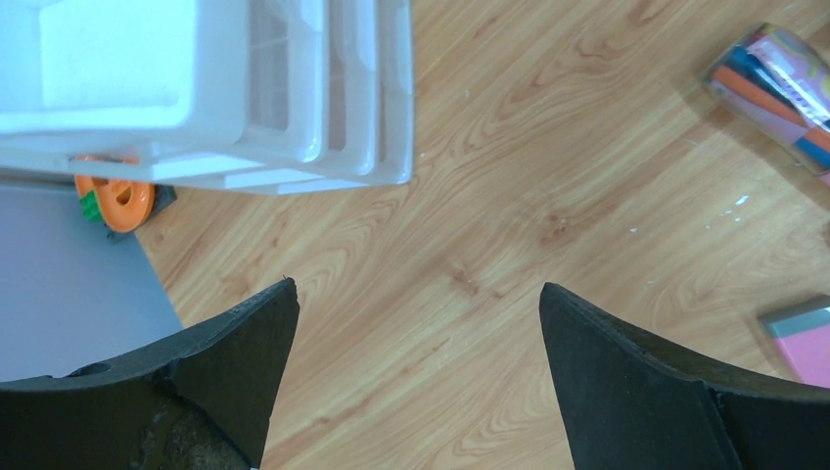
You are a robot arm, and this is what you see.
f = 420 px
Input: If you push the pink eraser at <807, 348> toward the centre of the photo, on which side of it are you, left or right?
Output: right
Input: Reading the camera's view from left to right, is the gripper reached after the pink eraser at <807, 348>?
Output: no
